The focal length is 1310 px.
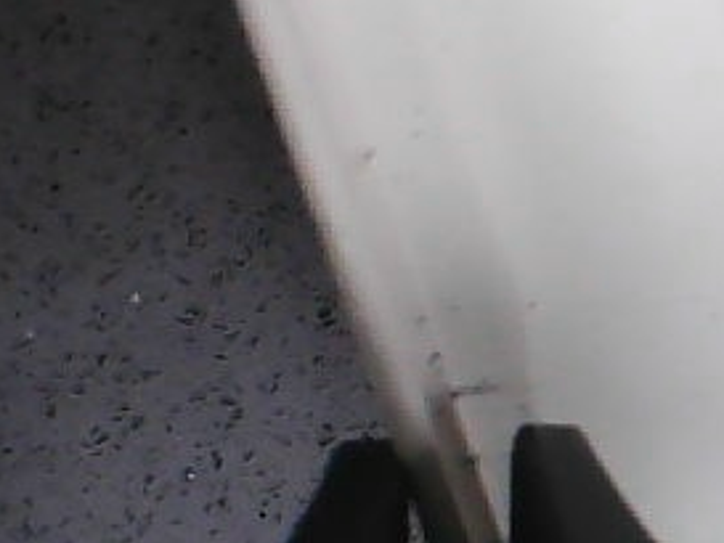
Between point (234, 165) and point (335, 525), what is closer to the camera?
point (335, 525)

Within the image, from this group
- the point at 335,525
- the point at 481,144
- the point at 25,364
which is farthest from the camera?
the point at 25,364

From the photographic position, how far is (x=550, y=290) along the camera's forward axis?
0.13 metres

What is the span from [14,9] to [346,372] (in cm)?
9.6

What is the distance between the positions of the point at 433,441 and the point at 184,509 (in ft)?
0.42

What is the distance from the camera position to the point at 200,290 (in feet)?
0.84

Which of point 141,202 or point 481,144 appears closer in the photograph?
point 481,144

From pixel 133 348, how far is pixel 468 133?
0.14m

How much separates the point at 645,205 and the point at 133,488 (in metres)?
0.14

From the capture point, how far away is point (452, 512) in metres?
0.13

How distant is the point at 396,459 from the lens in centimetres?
10.8

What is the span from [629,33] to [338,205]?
0.115 feet

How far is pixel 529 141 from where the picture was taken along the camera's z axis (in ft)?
0.43

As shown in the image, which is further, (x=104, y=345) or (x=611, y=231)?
(x=104, y=345)

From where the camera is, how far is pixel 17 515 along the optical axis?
24.7cm

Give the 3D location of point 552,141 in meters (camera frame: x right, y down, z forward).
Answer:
(0.019, -0.013, 0.132)

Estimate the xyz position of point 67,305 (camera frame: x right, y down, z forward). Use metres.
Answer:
(-0.055, 0.006, 0.252)

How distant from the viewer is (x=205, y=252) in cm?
25.7

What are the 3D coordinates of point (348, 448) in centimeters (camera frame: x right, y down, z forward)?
(-0.1, 1.5, 10.8)

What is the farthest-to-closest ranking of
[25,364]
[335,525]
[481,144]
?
[25,364] → [481,144] → [335,525]

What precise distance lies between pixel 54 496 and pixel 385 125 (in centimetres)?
14.5

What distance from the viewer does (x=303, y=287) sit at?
259mm

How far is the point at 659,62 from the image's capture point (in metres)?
0.13
